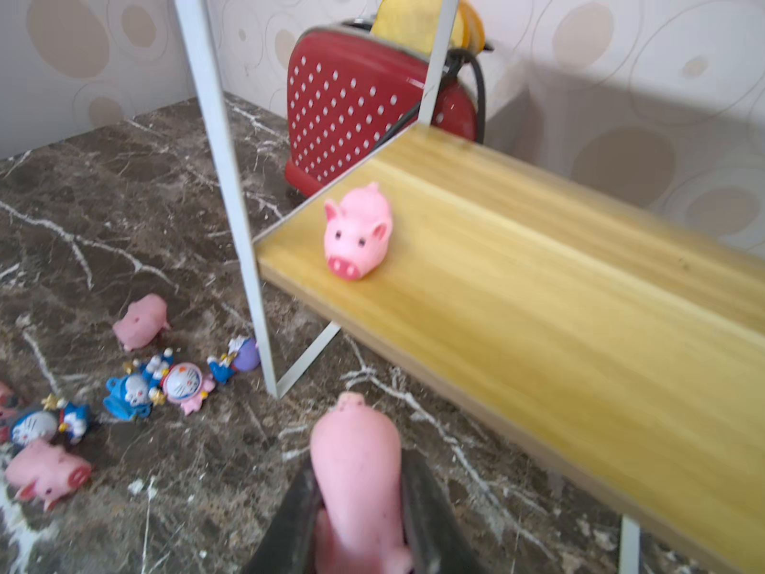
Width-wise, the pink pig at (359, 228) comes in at 1.2 in.
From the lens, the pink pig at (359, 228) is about 5.7 in away.
